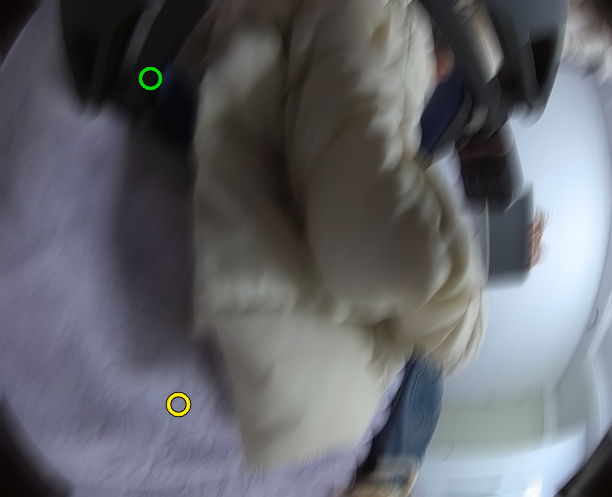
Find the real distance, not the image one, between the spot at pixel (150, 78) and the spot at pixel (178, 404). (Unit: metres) Roughly 0.116 m.
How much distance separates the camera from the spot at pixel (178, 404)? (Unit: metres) Roughly 0.070 m.
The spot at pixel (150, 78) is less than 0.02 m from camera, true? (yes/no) No.
